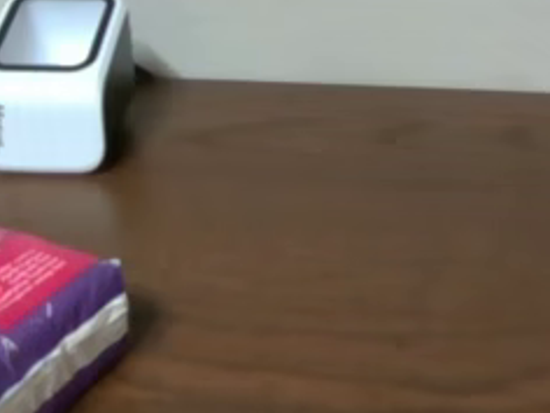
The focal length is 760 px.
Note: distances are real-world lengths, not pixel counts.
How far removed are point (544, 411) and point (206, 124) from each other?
1.052 ft

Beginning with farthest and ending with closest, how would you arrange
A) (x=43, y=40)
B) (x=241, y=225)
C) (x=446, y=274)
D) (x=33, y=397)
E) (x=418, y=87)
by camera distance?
(x=418, y=87)
(x=43, y=40)
(x=241, y=225)
(x=446, y=274)
(x=33, y=397)

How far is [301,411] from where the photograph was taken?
0.32 metres

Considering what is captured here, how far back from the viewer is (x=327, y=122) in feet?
1.79

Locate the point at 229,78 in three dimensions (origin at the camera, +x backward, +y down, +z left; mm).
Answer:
(-617, -104, 36)

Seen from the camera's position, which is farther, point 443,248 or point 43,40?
point 43,40

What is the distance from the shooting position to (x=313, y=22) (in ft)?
1.91

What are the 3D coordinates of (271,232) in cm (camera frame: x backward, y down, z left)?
(-43.1, 1.4, 0.1)

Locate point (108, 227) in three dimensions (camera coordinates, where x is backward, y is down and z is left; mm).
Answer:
(-437, 12, 94)

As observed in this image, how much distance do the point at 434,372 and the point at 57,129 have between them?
0.897 feet

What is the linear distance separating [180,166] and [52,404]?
8.65 inches

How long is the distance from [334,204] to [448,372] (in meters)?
0.15

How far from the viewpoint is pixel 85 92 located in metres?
0.46

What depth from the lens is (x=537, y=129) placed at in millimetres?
533

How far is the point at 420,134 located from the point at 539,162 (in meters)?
0.09

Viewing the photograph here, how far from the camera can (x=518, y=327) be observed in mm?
355

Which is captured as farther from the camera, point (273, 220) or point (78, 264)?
point (273, 220)

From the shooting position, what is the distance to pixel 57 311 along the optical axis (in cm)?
29.5

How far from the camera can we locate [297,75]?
609 millimetres

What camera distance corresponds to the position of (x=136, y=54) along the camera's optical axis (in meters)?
0.62

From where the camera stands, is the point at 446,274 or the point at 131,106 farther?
the point at 131,106

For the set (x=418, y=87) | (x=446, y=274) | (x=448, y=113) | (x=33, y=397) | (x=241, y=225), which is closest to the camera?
(x=33, y=397)
